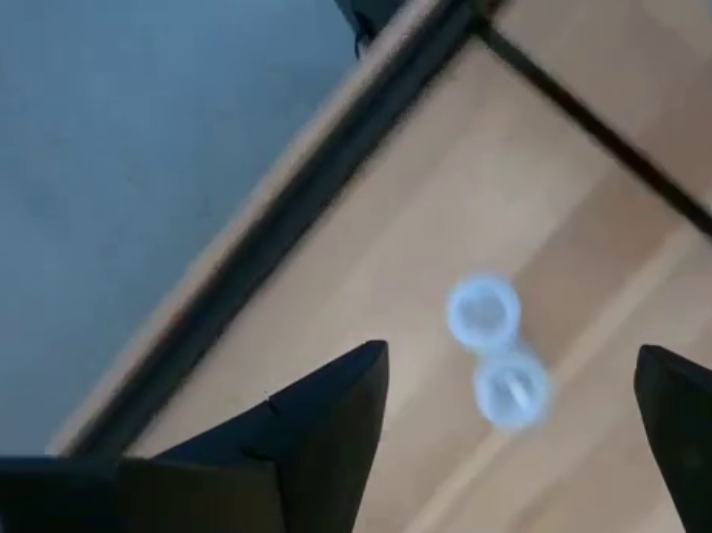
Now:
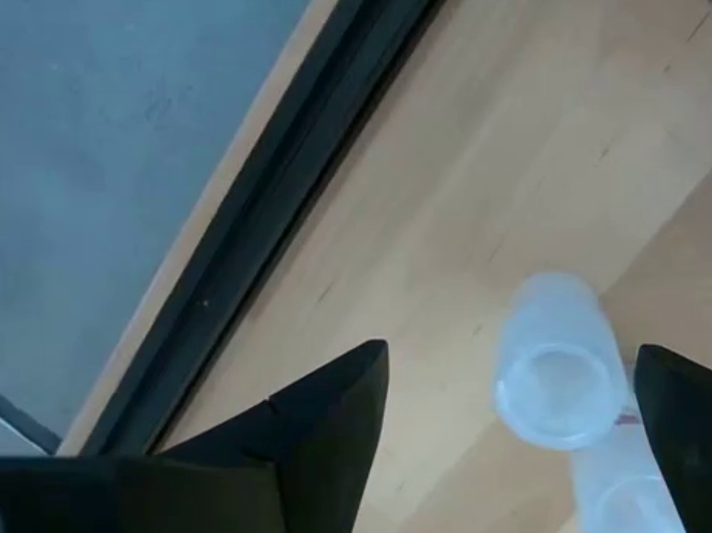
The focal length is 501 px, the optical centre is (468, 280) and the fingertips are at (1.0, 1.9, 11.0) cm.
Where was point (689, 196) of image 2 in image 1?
[554, 231]
